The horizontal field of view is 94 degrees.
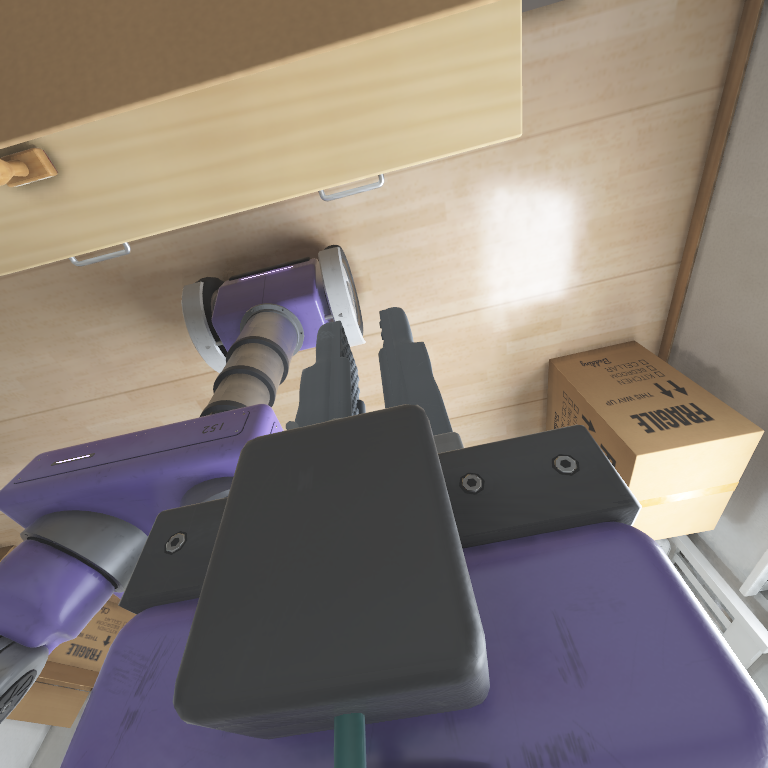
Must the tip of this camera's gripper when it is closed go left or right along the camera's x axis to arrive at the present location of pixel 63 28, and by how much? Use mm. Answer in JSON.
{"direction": "left", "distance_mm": 183}

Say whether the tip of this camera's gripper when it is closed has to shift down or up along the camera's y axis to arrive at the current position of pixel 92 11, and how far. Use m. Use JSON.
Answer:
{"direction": "up", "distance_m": 0.202}

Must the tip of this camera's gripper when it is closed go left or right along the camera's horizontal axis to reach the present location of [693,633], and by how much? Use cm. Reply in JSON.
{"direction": "right", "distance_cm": 4.7}

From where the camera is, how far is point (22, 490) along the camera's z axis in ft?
1.531

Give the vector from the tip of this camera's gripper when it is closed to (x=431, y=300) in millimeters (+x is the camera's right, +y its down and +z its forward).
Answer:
(207, -333, 1329)

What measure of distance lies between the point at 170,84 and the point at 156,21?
1.66 inches

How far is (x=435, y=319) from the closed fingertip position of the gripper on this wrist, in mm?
1422

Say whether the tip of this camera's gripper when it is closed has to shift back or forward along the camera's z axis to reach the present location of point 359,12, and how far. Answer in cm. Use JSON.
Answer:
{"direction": "forward", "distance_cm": 3.5}

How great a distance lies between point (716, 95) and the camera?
1156mm

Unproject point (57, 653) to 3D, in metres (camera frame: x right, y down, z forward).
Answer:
(-2.110, 1.742, 2.283)

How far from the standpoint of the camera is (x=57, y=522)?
0.465 metres

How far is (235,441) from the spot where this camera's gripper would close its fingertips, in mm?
354

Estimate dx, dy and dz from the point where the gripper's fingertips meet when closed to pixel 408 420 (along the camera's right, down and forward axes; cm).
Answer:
(1.1, 2.4, -10.3)

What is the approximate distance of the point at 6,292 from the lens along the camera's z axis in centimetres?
136.2

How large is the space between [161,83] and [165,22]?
38mm

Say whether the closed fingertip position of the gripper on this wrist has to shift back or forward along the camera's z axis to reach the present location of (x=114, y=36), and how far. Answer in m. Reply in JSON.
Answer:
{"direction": "forward", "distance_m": 0.049}

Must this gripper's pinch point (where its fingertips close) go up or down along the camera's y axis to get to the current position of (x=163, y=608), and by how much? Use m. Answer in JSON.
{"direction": "down", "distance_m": 0.059}

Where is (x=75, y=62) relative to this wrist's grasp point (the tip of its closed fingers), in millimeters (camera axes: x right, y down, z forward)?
(-174, -170, 50)

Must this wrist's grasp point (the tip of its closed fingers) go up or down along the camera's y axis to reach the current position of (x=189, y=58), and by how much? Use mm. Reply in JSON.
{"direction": "up", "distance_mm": 165}

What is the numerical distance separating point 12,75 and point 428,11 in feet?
0.809
